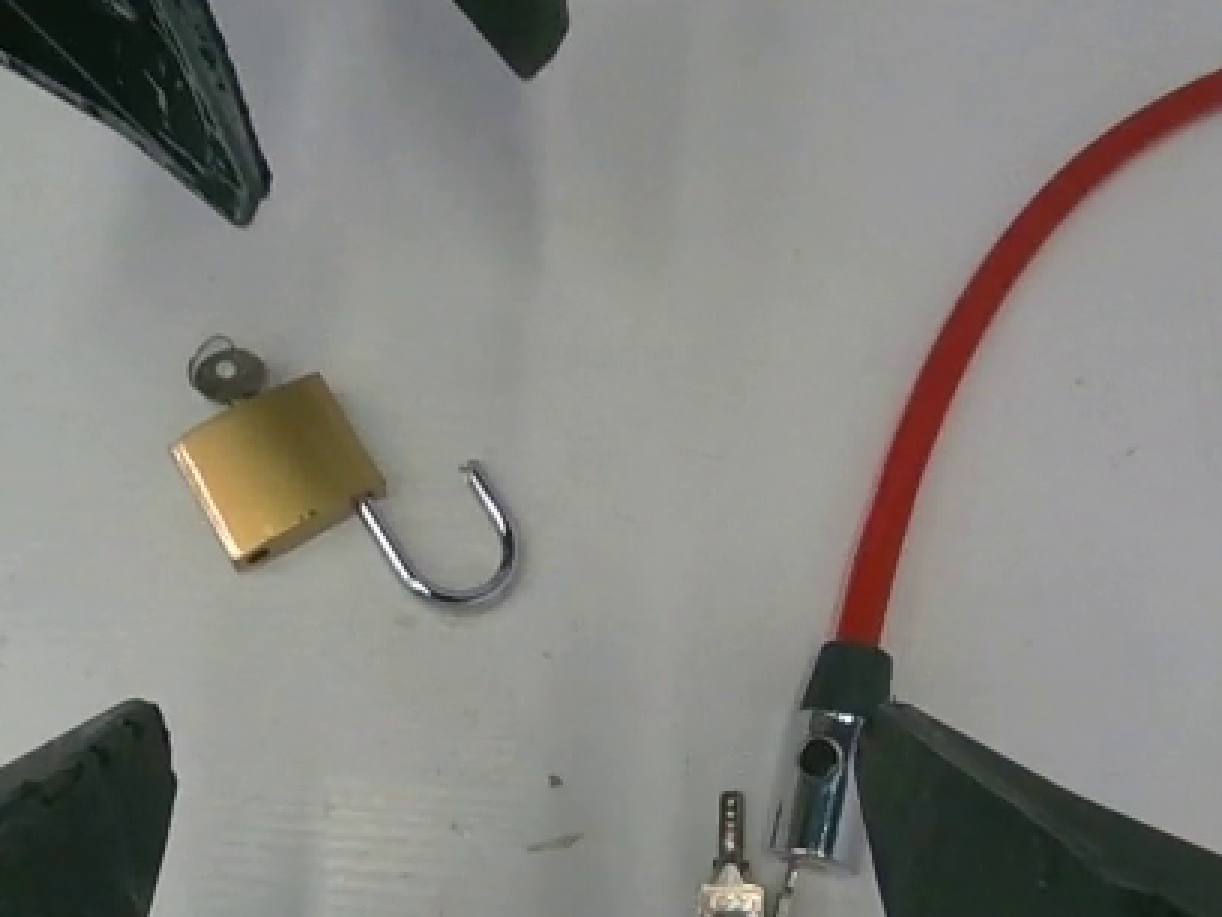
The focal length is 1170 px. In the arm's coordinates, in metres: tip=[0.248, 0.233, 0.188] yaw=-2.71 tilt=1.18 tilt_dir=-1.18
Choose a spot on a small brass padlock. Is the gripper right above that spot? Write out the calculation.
Small brass padlock: pixel (280, 465)
Spot straight below the gripper: (461, 844)
Offset right in the picture ≈ -0.052 m
Offset up in the picture ≈ 0.100 m
Picture right, in the arm's axes = (cos(yaw), sin(yaw)) = (cos(-2.71), sin(-2.71)) = (-0.908, -0.418)
Picture up, in the arm's axes = (-sin(yaw), cos(yaw)) = (0.418, -0.908)
Move = offset right · picture right + offset up · picture up = -0.052 · (-0.908, -0.418) + 0.100 · (0.418, -0.908) = (0.089, -0.069) m
Goal = tip + move = (0.248, 0.233) + (0.089, -0.069) = (0.337, 0.164) m
Length of the move = √(0.089² + (-0.069)²) = 0.113 m
Lined up (within 0.02 m)? 0.113 ≥ 0.02, so no
